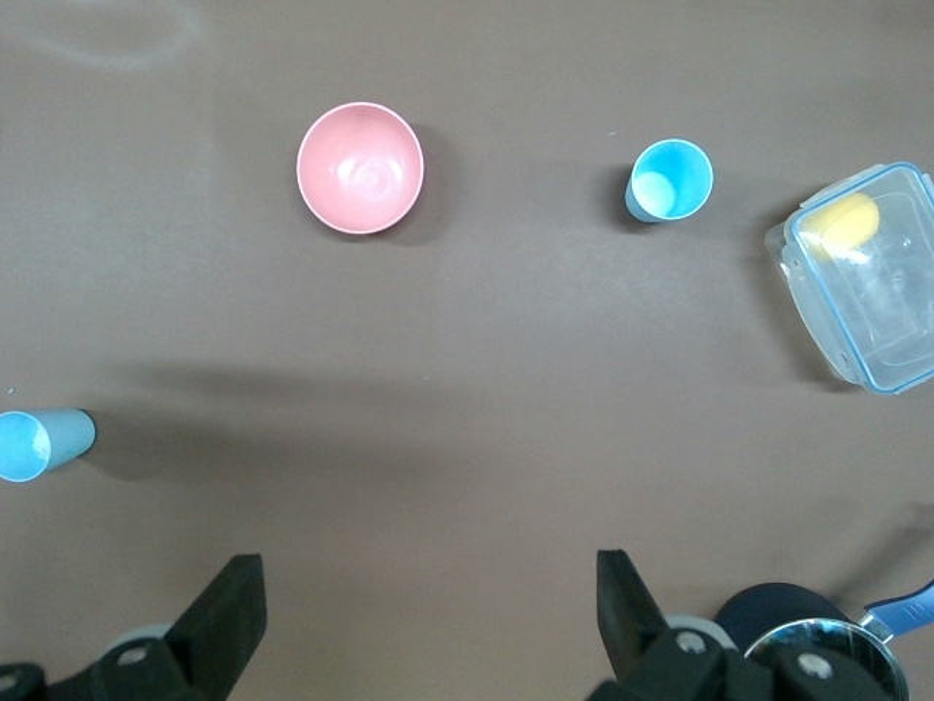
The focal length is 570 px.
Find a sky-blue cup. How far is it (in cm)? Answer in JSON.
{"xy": [669, 186], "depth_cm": 60.2}
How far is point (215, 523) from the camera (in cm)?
67.3
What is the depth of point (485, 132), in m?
0.61
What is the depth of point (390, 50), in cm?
61.4
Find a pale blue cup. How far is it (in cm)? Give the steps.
Location: (44, 438)
Endpoints: (48, 409), (48, 470)
Size in the image = 470 - 409 = 61 px
True size ≈ 6.7 cm
Depth = focal length * true size / size in the image = 570 * 6.7 / 61 = 62.6 cm
